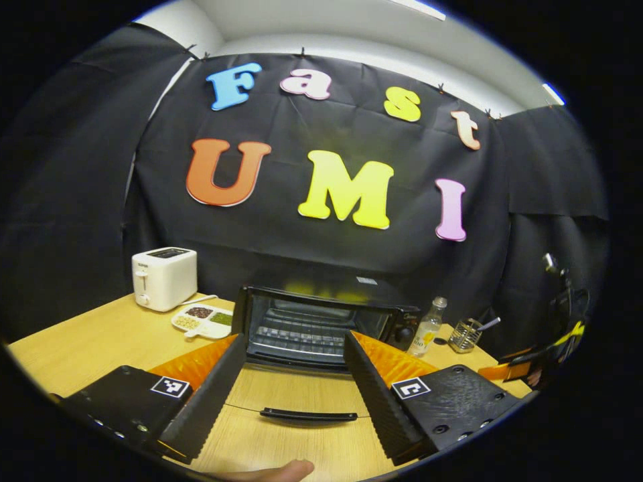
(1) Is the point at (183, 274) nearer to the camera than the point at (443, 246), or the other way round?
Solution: point at (183, 274)
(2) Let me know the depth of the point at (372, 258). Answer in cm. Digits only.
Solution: 74.9
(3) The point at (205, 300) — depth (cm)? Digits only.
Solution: 55.3
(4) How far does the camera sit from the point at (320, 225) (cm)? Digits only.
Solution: 72.9
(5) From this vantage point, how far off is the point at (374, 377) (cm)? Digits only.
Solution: 8.3
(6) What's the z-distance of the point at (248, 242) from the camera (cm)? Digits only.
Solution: 68.9
